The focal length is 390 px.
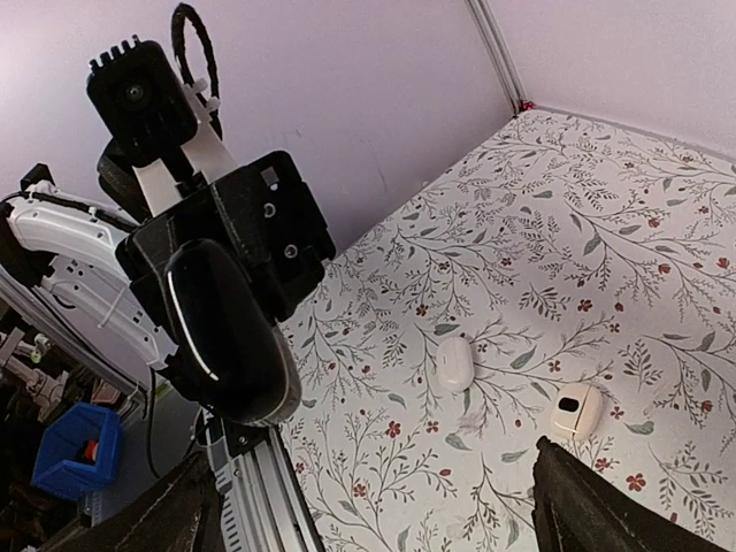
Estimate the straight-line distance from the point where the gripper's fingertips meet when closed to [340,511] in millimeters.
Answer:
337

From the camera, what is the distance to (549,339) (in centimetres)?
38.1

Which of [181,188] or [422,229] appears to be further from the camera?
[422,229]

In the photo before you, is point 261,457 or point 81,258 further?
point 261,457

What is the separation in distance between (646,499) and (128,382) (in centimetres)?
85.7

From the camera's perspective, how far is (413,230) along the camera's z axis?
628mm

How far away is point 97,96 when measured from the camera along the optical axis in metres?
0.120

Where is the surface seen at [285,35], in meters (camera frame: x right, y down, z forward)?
(-0.137, -0.388, 0.548)

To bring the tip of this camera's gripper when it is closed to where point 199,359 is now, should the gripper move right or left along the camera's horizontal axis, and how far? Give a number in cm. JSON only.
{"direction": "left", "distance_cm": 4.1}

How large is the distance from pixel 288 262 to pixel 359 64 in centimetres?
57.4

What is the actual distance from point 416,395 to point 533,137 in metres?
0.498

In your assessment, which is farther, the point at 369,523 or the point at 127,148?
the point at 369,523

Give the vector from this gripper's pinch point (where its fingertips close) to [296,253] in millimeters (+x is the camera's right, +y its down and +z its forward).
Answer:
(-35, -61, 82)

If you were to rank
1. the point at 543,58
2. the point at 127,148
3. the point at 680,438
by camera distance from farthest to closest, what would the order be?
the point at 543,58
the point at 680,438
the point at 127,148

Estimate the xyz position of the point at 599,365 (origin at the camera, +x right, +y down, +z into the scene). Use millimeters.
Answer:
(223, 89, 330)

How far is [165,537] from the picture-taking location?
0.208 ft

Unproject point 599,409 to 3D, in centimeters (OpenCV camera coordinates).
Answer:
(20.2, 12.0, 29.1)

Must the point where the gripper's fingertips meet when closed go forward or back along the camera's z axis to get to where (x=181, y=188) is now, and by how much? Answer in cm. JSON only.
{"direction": "forward", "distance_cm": 8.0}

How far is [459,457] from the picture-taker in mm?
347

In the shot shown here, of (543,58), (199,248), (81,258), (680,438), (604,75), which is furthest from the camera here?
(543,58)

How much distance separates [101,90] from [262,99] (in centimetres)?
51.5

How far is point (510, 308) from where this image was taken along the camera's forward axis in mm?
435

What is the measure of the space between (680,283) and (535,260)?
0.184 meters

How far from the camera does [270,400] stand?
8.7cm

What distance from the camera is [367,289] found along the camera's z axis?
0.589 metres

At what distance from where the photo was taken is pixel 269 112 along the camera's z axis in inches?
23.56

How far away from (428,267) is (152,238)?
1.453 ft
